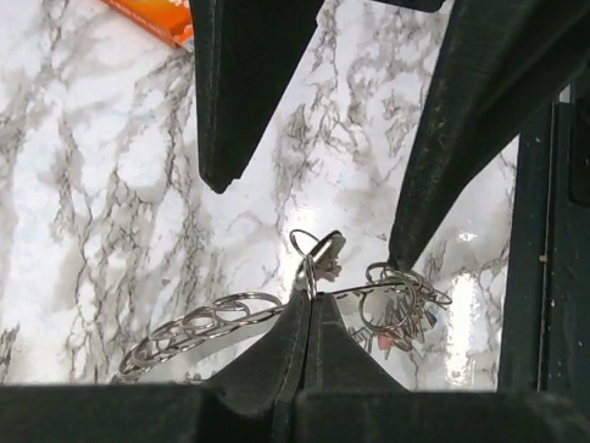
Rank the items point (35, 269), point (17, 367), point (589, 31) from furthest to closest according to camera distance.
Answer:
point (35, 269)
point (17, 367)
point (589, 31)

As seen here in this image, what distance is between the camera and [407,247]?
0.11 metres

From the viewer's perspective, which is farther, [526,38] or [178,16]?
[178,16]

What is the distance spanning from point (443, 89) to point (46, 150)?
44.5 centimetres

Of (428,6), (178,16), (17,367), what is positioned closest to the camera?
(428,6)

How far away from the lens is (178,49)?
50.0 centimetres

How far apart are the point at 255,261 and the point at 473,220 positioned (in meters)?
0.19

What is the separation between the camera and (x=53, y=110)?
47.5cm

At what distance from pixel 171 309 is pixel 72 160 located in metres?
0.17

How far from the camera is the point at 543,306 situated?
1.235 ft

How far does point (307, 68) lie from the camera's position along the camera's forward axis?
48.3cm

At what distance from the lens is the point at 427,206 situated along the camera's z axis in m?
0.10

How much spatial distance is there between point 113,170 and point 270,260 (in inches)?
6.59

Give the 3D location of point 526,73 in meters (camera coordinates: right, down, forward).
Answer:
(0.058, -0.037, 0.116)

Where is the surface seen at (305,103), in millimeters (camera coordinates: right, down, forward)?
(11, -113, 465)

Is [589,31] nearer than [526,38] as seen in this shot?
No

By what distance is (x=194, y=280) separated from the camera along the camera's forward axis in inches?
15.66

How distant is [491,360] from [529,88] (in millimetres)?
292

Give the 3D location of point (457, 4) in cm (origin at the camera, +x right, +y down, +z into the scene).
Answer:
(3.1, -4.1, 9.0)

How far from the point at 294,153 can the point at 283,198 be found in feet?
0.15

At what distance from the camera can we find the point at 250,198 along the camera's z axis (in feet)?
1.40

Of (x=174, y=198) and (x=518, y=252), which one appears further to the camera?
(x=174, y=198)

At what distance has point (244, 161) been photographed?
0.15 metres
